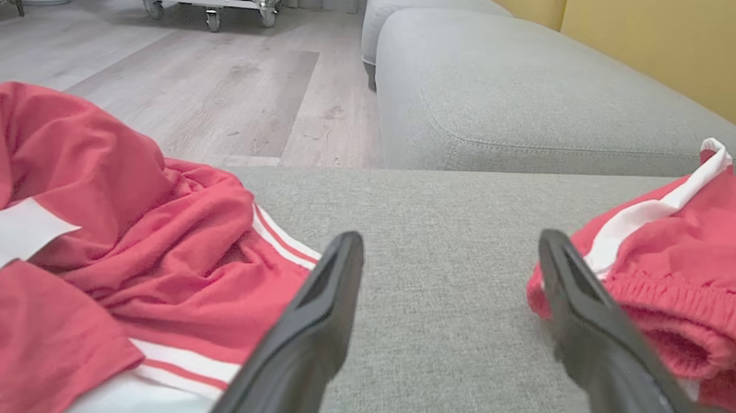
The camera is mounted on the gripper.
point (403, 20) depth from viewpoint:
126.5 cm
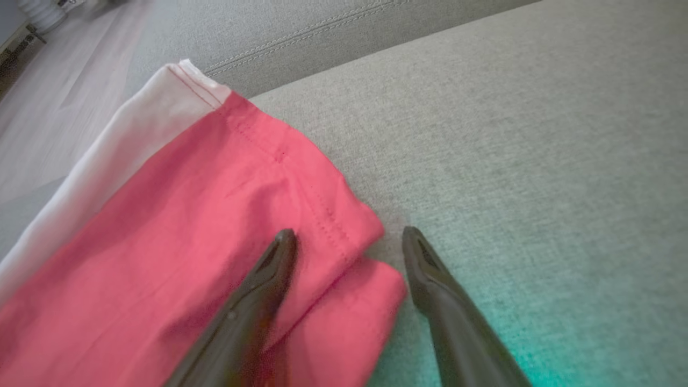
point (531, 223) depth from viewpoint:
9.8 cm
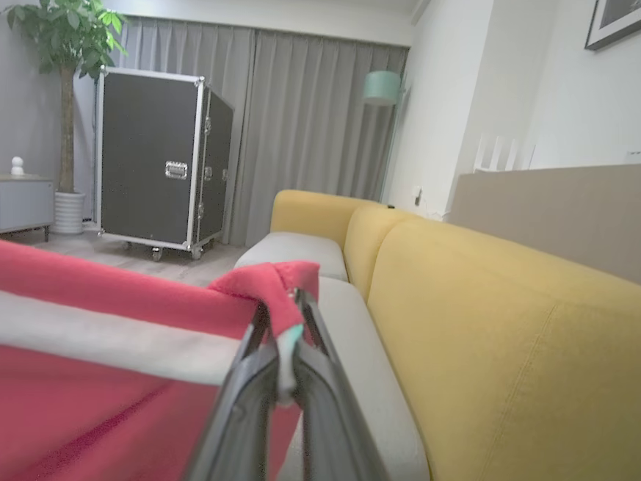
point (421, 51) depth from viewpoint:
297.5 cm
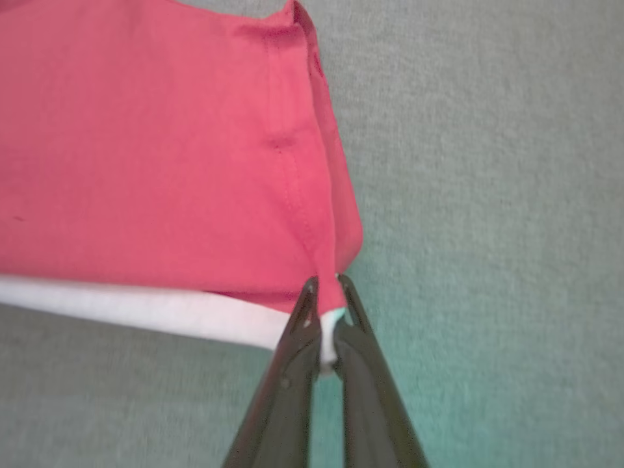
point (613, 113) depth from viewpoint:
16.8 cm
